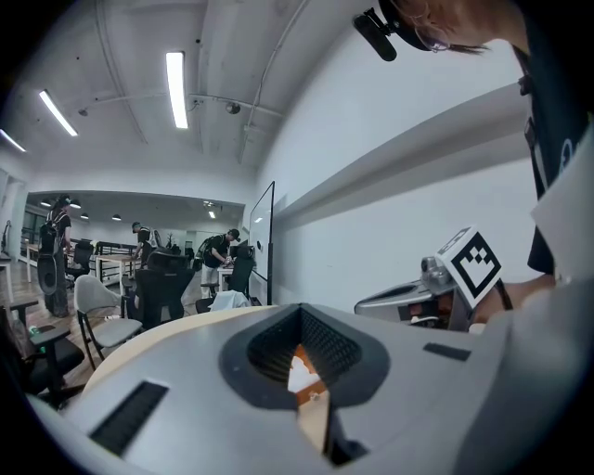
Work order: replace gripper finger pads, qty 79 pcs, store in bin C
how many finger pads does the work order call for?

79 pcs

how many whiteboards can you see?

one

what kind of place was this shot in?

an open office or workshop space

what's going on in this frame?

A fisheye view over a grey gripper at a table in a white-walled room, with someone close by on the right and several people standing near desks and chairs in the background.

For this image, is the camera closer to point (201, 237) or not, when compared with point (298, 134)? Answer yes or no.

No.

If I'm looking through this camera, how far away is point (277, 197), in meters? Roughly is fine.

1.5

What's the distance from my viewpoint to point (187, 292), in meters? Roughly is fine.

2.7

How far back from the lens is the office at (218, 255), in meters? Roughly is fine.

2.2

